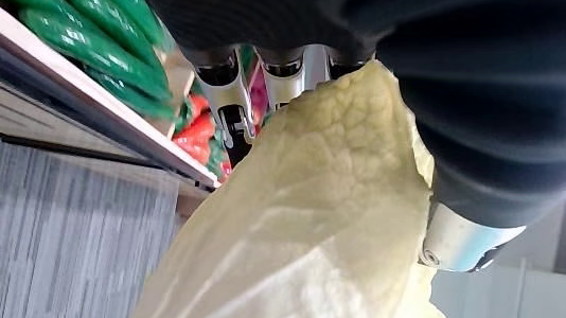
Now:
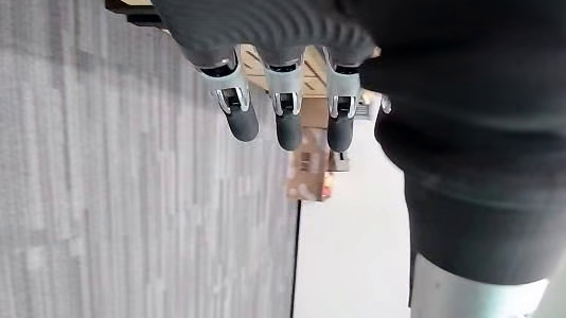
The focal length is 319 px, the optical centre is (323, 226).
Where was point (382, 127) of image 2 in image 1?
on the gripper
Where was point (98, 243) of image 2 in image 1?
out of view
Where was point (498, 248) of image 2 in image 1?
on the gripper
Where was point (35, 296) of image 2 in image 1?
out of view
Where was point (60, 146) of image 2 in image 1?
out of view
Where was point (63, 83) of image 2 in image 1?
out of view
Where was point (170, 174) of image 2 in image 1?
[23, 288]
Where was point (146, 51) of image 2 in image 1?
[18, 166]
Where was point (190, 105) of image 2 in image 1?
[61, 212]
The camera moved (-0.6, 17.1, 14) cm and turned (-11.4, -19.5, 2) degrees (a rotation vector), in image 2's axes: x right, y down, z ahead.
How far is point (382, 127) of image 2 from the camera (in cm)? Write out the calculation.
In image 1: it moves with the camera, so can't triangulate
Estimated depth ≈ 7.8 cm
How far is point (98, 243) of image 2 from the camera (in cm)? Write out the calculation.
In image 1: out of view, so can't triangulate
Estimated depth ≈ 86.0 cm
